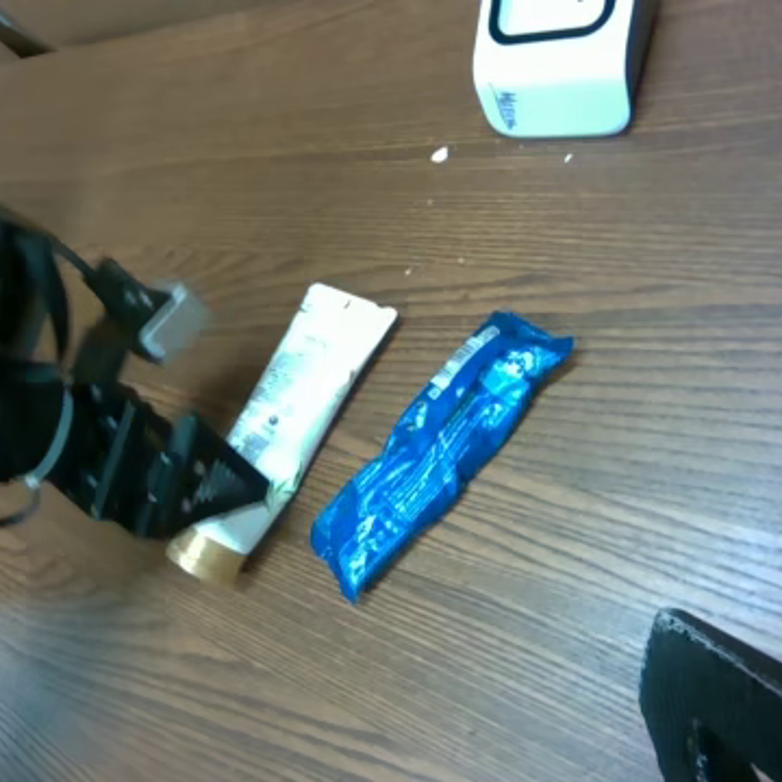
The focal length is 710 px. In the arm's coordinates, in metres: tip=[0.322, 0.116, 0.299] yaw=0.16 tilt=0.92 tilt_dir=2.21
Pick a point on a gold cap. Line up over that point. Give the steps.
Gold cap: pixel (200, 555)
Where the gripper would land: (629, 651)
Error right in the image ≈ -0.241 m
Error up in the image ≈ 0.057 m
Image right, in the arm's axes = (cos(yaw), sin(yaw)) = (cos(0.16), sin(0.16)) = (0.987, 0.159)
Image up, in the arm's axes = (-sin(yaw), cos(yaw)) = (-0.159, 0.987)
Move = error right · image right + error up · image up = -0.241 · (0.987, 0.159) + 0.057 · (-0.159, 0.987) = (-0.247, 0.018) m
New position = tip + move = (0.322, 0.116) + (-0.247, 0.018) = (0.075, 0.134) m
Length of the move = √((-0.247)² + 0.018²) = 0.248 m
Lined up before moving (within 0.02 m)? 0.248 ≥ 0.02, so no
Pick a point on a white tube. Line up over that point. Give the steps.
White tube: pixel (339, 324)
Where the gripper would land: (629, 651)
Error right in the image ≈ -0.152 m
Error up in the image ≈ 0.208 m
Image right, in the arm's axes = (cos(yaw), sin(yaw)) = (cos(0.16), sin(0.16)) = (0.987, 0.159)
Image up, in the arm's axes = (-sin(yaw), cos(yaw)) = (-0.159, 0.987)
Move = error right · image right + error up · image up = -0.152 · (0.987, 0.159) + 0.208 · (-0.159, 0.987) = (-0.183, 0.181) m
New position = tip + move = (0.322, 0.116) + (-0.183, 0.181) = (0.139, 0.297) m
Length of the move = √((-0.183)² + 0.181²) = 0.257 m
Lined up before moving (within 0.02 m)? 0.257 ≥ 0.02, so no
